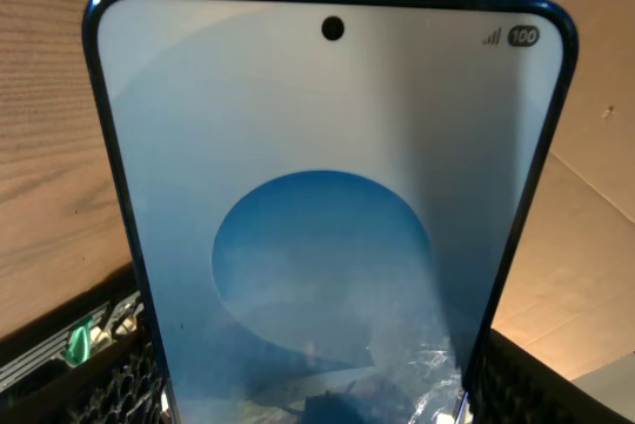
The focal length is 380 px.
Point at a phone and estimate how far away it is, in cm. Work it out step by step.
Position in the image: (327, 128)
Edges: (122, 212), (526, 212)
Span in pixels = 526 − 122 = 404 px
Actual span ≈ 7.7 cm
Depth = focal length × actual span ÷ span in pixels = 380 × 7.7 ÷ 404 = 7.2 cm
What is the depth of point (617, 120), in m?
0.692
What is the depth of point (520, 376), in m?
0.071
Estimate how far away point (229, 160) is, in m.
0.069
